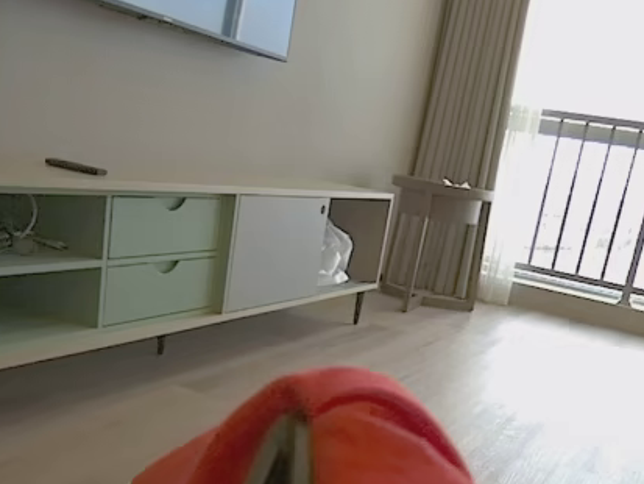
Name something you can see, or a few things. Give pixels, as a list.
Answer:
- low cabinet (25, 269)

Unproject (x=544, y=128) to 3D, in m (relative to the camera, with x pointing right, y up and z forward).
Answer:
(0.999, 0.498, 3.525)

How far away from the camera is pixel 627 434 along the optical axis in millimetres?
2031

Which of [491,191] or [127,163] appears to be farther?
[491,191]

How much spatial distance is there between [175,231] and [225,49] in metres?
0.789

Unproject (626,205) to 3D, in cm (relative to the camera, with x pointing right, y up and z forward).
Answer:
(133.4, 15.3, 342.3)

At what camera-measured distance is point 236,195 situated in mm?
1924

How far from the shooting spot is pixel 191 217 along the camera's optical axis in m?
1.830

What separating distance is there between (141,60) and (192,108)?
0.245 metres

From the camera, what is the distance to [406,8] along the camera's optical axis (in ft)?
10.713

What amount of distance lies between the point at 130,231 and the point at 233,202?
33.7 centimetres

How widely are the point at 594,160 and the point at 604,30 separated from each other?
55.0cm

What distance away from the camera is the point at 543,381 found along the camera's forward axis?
241.1 centimetres

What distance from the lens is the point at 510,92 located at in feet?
11.095

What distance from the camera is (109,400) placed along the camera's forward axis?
1754 millimetres

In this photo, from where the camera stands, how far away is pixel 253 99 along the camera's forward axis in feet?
8.187

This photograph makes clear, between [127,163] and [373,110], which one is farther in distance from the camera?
[373,110]

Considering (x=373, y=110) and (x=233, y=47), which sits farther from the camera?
(x=373, y=110)
